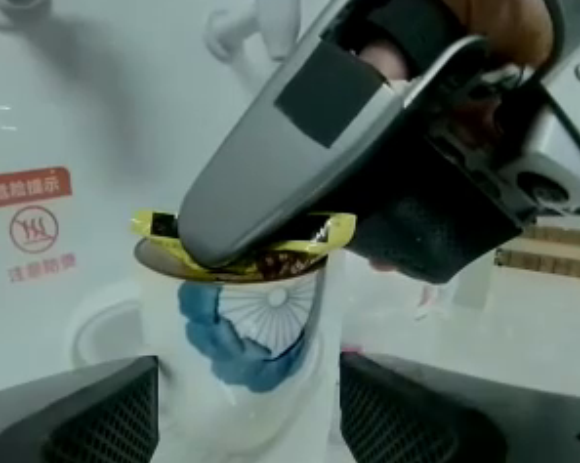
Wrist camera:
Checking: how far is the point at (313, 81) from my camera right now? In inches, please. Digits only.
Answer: 3.5
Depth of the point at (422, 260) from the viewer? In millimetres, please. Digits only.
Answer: 131
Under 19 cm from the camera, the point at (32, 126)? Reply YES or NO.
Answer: YES
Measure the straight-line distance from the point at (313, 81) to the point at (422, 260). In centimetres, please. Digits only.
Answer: 9.1
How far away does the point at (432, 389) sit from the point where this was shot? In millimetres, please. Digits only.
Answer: 52
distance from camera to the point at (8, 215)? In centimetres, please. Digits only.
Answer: 8.6
